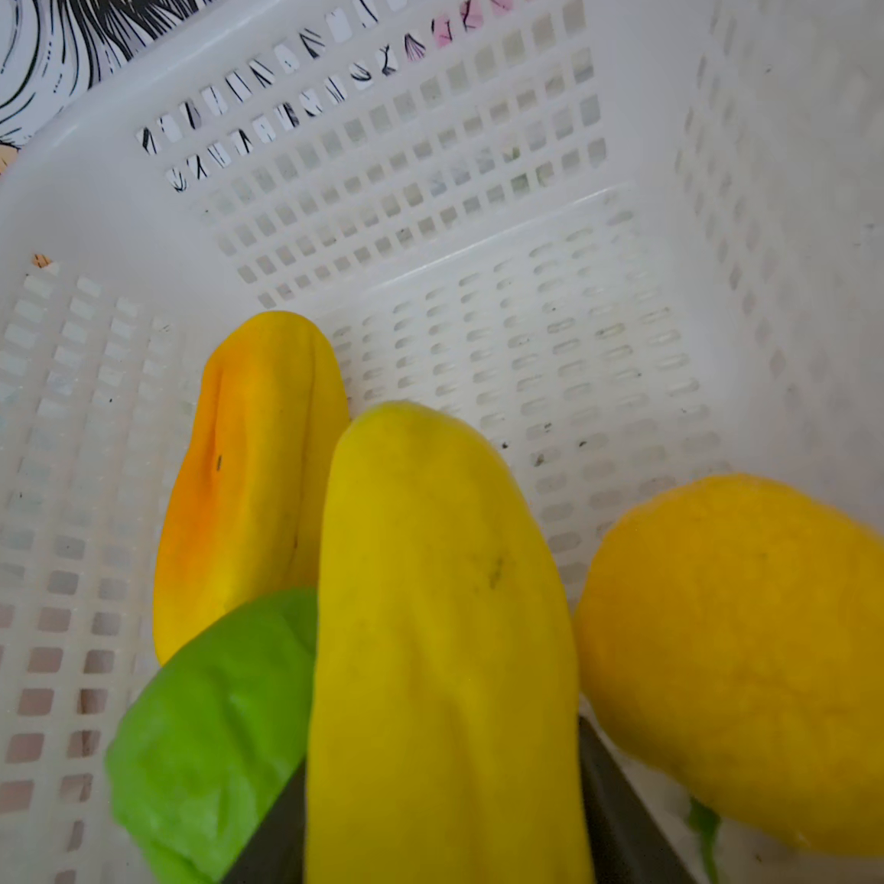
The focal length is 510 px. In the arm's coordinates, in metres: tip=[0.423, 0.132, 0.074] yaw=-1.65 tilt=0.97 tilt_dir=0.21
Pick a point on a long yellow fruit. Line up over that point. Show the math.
Long yellow fruit: at (432, 602)
Where the gripper would land: (448, 747)
Error right in the picture ≈ 0.013 m, ignoring height (the point only appears left of the landing spot because of the viewpoint)
Error up in the picture ≈ 0.018 m
Picture right, in the arm's axes = (cos(yaw), sin(yaw)) = (cos(-1.65), sin(-1.65)) = (-0.079, -0.997)
Picture up, in the arm's axes = (-sin(yaw), cos(yaw)) = (0.997, -0.079)
Move = error right × picture right + error up × picture up = 0.013 × (-0.079, -0.997) + 0.018 × (0.997, -0.079) = (0.017, -0.014) m
Target = tip + move = (0.423, 0.132) + (0.017, -0.014) = (0.440, 0.118) m
Distance to move = √(0.017² + (-0.014)²) = 0.022 m
Already lined up (within 0.02 m)? 0.022 ≥ 0.02, so no
